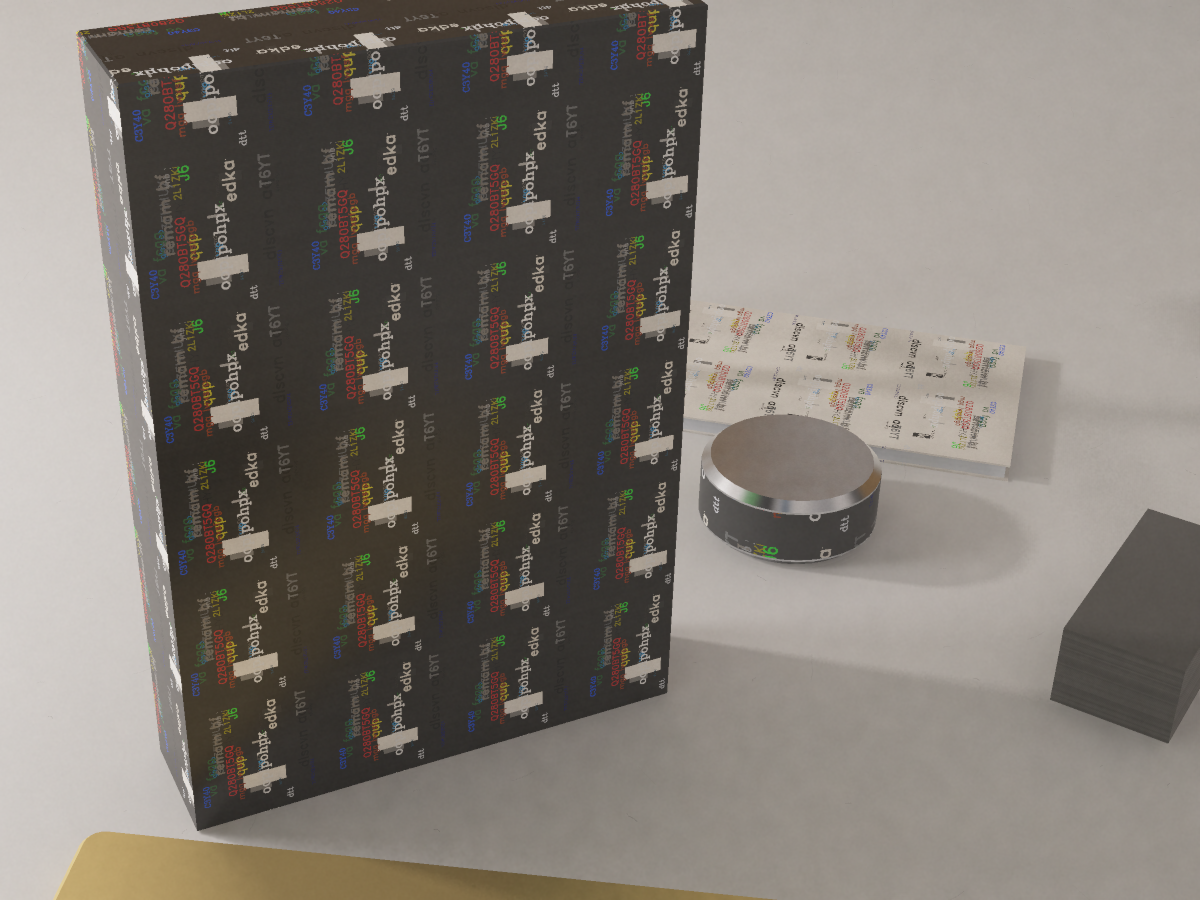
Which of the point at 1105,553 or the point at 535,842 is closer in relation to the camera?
the point at 535,842

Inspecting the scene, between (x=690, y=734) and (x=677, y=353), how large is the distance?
0.167 m

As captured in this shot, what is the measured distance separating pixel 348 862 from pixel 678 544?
10.32 inches

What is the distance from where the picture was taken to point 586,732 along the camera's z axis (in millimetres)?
796

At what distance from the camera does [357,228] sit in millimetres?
643

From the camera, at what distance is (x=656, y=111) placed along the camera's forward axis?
2.208 feet

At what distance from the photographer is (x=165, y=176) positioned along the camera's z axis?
1.980 ft

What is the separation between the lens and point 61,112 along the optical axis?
4.390 feet

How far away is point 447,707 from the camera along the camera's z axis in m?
0.766

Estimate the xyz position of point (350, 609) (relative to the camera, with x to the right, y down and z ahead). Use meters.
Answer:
(-0.092, 0.059, 0.720)

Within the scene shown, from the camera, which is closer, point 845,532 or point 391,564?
point 391,564

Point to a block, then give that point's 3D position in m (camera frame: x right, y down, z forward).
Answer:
(1138, 633), at (0.222, 0.076, 0.801)

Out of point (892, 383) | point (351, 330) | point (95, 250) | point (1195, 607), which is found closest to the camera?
point (351, 330)

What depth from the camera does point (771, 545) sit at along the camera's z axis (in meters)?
0.894

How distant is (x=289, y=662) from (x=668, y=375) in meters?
0.177

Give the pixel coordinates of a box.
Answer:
(396, 371)

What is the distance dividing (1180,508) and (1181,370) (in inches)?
5.66

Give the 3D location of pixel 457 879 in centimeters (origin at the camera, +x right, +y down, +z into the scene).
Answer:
(-5.2, 15.6, 70.6)

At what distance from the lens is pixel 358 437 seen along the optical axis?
2.244 ft
